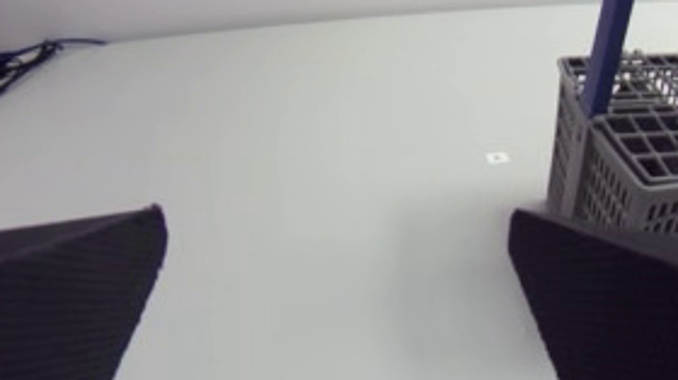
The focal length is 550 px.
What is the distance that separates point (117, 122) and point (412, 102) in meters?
0.320

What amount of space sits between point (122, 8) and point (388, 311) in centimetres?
64.1

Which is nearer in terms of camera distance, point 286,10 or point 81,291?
point 81,291

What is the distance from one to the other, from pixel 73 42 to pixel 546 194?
2.375 ft

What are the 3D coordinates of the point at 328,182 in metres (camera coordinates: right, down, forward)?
(-0.009, -0.006, 0.457)

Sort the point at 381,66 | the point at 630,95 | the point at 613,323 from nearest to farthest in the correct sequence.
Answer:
1. the point at 613,323
2. the point at 630,95
3. the point at 381,66

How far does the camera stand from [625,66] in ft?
1.079

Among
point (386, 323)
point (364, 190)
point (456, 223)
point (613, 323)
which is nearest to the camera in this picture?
point (613, 323)

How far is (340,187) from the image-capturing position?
45.0 cm

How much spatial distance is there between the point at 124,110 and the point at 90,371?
0.557 m

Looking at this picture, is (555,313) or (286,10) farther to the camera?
(286,10)

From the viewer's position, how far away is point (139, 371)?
0.312m

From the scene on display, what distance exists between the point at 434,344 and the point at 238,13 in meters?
0.603

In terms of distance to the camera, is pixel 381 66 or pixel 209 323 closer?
pixel 209 323

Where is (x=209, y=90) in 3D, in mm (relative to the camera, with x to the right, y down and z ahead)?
(-150, -112, 614)

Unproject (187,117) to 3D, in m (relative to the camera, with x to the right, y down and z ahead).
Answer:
(-0.161, -0.074, 0.565)

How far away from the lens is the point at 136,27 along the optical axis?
77.0cm

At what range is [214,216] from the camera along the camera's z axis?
432mm

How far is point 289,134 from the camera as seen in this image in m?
0.523

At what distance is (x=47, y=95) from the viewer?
2.100 ft

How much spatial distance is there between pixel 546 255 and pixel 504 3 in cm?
75.6

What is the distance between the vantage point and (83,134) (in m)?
0.551

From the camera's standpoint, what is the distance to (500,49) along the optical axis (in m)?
0.640
